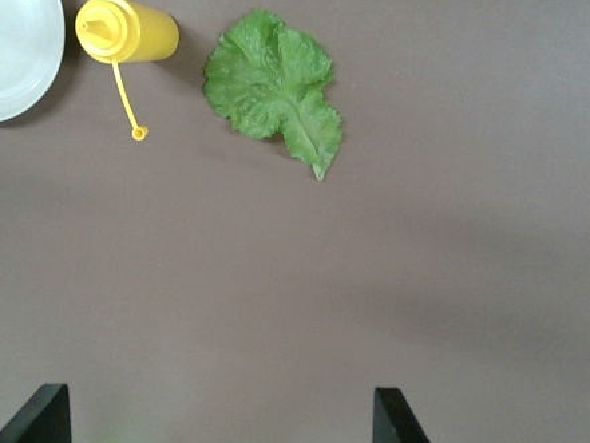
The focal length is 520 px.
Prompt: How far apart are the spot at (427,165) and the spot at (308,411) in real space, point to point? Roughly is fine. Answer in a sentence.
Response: The segment joining the spot at (427,165) and the spot at (308,411) has a length of 33 centimeters.

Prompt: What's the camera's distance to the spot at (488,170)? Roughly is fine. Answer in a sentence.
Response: The spot at (488,170) appears at a camera distance of 54 centimeters.

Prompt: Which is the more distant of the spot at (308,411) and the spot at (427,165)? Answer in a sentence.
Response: Between the spot at (308,411) and the spot at (427,165), the more distant from the lens is the spot at (308,411).

